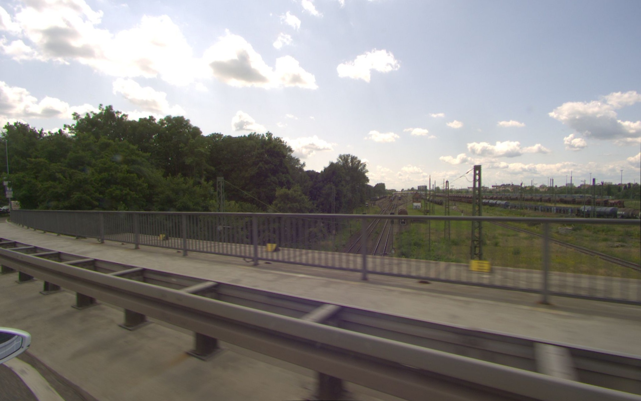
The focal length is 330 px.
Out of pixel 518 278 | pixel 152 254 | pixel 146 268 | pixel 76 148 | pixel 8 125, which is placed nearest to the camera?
pixel 146 268

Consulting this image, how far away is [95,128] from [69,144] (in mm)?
20334

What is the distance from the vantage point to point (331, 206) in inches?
3070

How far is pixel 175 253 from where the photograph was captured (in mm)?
8088

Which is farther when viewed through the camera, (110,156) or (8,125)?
(8,125)

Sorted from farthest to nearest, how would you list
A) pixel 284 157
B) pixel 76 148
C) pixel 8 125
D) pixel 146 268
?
pixel 284 157 → pixel 8 125 → pixel 76 148 → pixel 146 268

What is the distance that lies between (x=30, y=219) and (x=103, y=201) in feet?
70.0

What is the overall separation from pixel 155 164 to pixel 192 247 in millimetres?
52735

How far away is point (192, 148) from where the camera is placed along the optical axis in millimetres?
56906

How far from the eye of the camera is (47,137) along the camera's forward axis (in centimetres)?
4636

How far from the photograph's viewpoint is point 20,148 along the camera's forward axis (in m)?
37.6

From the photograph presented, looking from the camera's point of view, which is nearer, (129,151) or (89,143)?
(89,143)

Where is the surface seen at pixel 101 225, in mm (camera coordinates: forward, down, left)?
(10499, 585, 7027)

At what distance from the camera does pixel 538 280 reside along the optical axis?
3522 centimetres

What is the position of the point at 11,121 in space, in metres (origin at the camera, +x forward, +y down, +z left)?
(49.41, -12.29, 46.70)

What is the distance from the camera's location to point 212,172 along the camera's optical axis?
222 feet

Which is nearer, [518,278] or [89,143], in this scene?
[518,278]

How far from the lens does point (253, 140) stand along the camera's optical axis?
7558 centimetres

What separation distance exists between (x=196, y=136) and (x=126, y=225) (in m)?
56.3

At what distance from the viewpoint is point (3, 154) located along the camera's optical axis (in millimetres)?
40521

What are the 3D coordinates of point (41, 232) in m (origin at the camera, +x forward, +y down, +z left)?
(14.89, 1.11, 12.70)

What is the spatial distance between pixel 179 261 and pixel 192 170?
57.5m

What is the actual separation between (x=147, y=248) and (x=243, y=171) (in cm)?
6085
